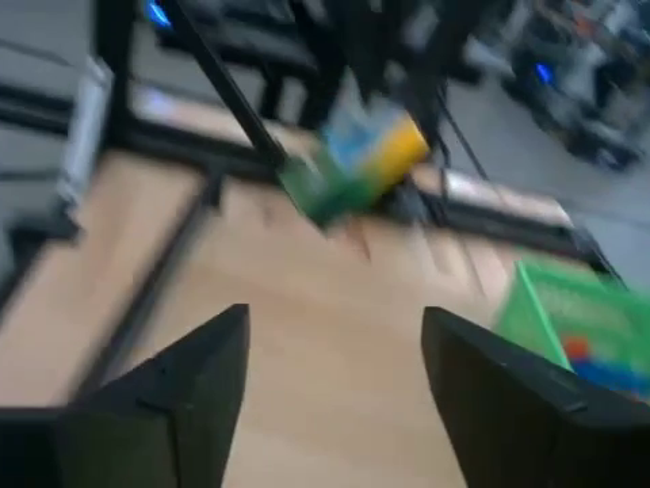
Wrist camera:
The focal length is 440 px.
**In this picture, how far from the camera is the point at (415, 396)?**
Roughly 16.1 in from the viewpoint.

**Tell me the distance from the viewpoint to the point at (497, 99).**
The camera is 182.6 in from the point at (497, 99).

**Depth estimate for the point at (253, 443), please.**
I'd estimate 12.8 in.

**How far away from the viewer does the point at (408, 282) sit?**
Maybe 21.1 in.

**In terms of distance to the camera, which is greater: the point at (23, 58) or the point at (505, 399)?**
The point at (23, 58), it's more distant.

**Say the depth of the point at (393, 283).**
About 20.6 in from the camera.

